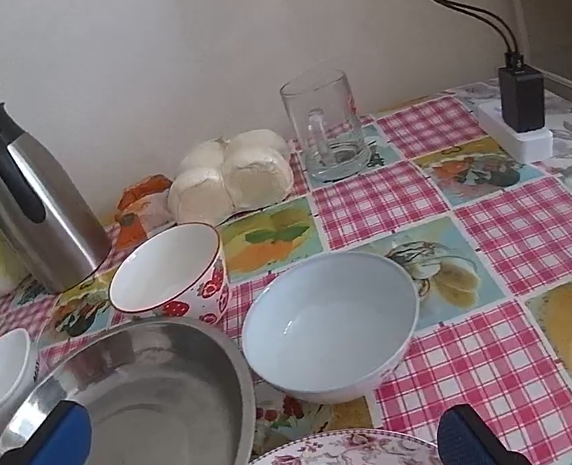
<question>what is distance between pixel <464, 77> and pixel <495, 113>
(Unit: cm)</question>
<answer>23.5 centimetres.</answer>
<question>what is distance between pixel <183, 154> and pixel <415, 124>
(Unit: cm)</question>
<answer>36.0 centimetres.</answer>
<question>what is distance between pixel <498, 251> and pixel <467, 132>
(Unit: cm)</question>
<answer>22.5 centimetres.</answer>
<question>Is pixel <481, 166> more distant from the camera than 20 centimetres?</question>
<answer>Yep.</answer>
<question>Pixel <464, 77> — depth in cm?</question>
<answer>63.2 centimetres.</answer>
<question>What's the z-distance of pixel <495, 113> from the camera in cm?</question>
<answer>44.0 centimetres.</answer>
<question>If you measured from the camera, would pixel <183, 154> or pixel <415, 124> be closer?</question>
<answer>Pixel <415, 124>.</answer>
